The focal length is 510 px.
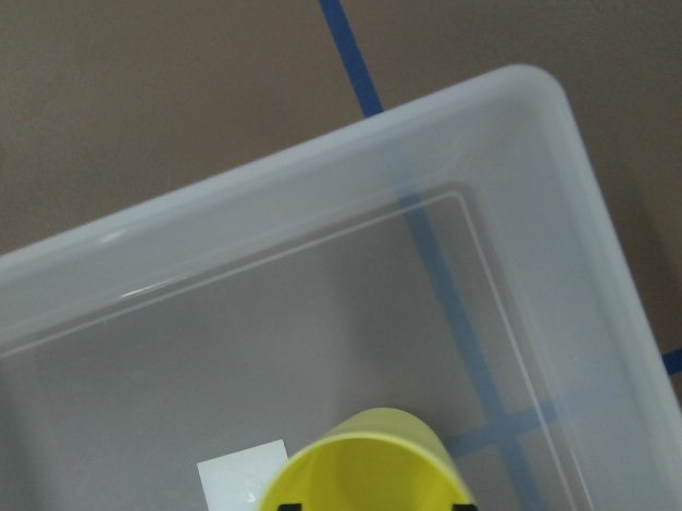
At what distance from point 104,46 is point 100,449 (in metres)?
0.214

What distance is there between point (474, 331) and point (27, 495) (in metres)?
0.246

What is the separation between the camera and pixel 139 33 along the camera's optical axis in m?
0.269

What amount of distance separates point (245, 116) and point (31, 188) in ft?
0.399

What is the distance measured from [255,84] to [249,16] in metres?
0.036

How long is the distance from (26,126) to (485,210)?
0.247m

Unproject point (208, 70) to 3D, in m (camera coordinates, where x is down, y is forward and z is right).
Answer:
(-0.097, 0.265, -0.069)

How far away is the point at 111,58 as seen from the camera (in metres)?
0.269

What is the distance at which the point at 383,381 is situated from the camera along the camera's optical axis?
25.9 centimetres

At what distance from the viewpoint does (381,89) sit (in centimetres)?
25.9

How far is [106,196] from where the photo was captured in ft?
0.877

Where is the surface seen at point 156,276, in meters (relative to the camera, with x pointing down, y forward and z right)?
(0.011, 0.261, -0.095)

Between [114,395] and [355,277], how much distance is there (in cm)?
14.1

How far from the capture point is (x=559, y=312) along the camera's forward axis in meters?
0.235

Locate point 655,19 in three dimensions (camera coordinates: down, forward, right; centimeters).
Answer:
(-12.1, 25.7, 16.0)

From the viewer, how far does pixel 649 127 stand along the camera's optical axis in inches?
9.95

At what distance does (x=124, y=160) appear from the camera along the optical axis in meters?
0.267

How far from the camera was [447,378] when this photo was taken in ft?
0.844
